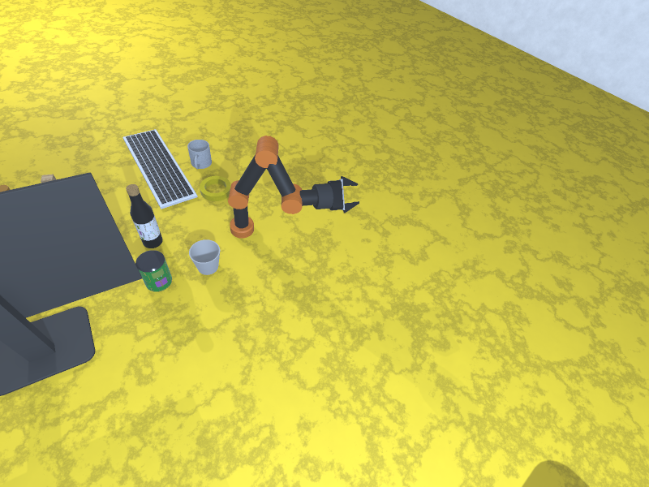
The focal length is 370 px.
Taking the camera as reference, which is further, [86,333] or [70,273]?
[86,333]

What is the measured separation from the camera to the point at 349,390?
0.954 meters

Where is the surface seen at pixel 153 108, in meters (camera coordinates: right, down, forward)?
(-0.756, -0.598, 1.620)

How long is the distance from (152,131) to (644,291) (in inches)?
76.26

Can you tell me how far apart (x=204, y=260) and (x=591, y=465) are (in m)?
1.177

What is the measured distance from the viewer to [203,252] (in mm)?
1129

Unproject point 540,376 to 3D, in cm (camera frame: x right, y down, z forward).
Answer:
(61.5, 37.7, 104.1)

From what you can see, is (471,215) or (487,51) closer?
(471,215)

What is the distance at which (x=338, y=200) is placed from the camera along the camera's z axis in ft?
3.582

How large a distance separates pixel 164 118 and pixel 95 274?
3.236ft

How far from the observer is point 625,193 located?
163.3cm

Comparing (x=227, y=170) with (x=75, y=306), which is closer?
(x=75, y=306)

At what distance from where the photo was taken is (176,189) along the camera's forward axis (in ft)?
4.284

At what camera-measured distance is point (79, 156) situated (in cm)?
137.8

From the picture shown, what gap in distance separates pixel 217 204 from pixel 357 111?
892mm

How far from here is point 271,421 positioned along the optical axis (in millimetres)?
886

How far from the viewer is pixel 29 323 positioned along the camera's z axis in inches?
32.71
